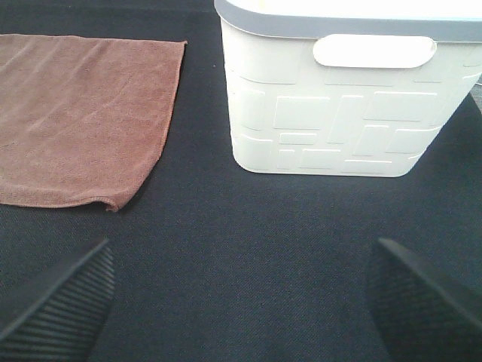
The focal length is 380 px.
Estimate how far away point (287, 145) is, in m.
0.376
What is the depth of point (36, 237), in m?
0.365
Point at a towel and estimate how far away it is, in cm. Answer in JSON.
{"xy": [79, 116], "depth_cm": 46.6}
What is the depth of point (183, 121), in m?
0.464
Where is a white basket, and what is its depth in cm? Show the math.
Pixel: (339, 113)
Endpoints: (227, 88), (471, 88)
Apparent size = 471 - 227 = 244 px
True size ≈ 20.4 cm
Distance = focal length × true size / apparent size = 380 × 20.4 / 244 = 31.8 cm
